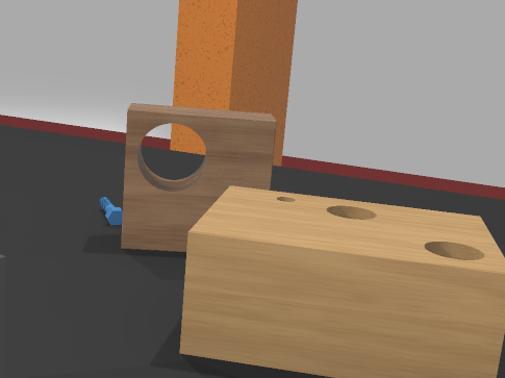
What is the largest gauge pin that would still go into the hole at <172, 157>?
3 centimeters
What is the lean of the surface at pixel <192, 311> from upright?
0°
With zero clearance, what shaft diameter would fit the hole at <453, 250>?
2 centimeters
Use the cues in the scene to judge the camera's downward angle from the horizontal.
13°
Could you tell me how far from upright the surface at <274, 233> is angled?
90°
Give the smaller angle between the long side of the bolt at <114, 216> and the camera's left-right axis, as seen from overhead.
68°
